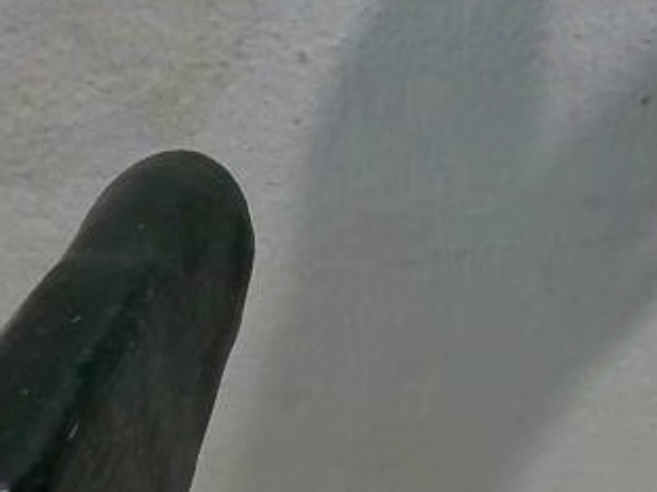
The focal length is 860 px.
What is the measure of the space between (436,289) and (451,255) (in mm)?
11

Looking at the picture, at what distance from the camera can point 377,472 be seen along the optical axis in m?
0.261

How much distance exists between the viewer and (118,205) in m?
0.093

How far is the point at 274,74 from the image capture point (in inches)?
7.04

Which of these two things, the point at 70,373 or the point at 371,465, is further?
the point at 371,465

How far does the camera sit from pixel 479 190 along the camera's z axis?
20.1cm

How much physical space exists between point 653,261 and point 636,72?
0.059m

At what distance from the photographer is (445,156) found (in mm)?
194

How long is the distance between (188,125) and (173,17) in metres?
0.024

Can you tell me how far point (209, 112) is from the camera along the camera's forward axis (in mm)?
183

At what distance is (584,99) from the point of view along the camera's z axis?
0.189 meters

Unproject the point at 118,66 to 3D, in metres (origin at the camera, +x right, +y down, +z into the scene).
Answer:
(-0.041, -0.036, 0.175)

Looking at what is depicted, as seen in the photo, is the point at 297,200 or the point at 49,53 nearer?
the point at 49,53

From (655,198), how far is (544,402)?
0.075 m

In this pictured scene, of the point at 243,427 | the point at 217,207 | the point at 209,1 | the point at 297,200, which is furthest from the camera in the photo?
the point at 243,427

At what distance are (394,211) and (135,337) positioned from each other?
136mm

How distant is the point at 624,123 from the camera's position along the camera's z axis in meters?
0.194

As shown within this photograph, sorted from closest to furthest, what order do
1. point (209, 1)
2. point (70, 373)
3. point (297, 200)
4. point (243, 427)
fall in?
point (70, 373), point (209, 1), point (297, 200), point (243, 427)

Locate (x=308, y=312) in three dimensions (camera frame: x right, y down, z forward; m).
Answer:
(-0.005, 0.016, 0.218)

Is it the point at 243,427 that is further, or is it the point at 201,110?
the point at 243,427

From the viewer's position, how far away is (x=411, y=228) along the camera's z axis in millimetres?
206

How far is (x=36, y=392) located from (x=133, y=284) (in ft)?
0.042

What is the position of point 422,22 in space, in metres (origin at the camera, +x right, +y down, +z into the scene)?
(0.019, -0.047, 0.174)
